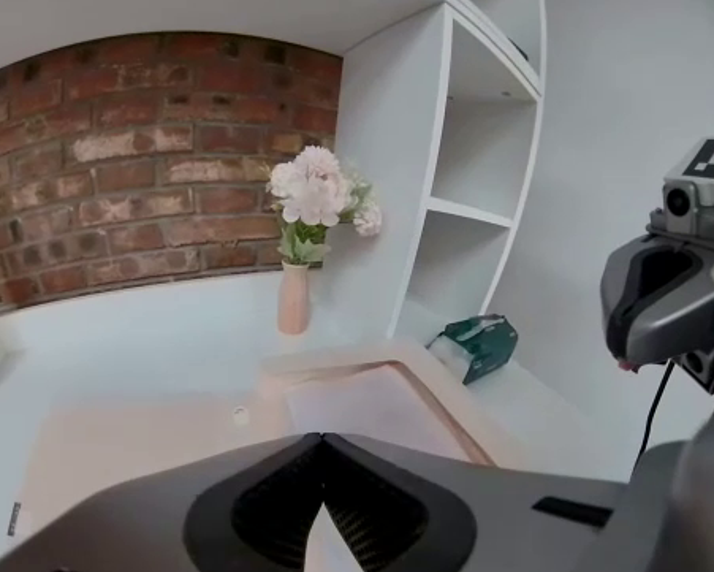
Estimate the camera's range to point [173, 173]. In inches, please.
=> 13.4 inches
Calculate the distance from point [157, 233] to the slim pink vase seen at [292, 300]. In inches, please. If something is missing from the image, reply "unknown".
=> 11.7 inches
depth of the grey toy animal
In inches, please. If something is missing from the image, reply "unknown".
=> unknown
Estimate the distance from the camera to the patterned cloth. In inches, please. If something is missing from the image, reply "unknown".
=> unknown
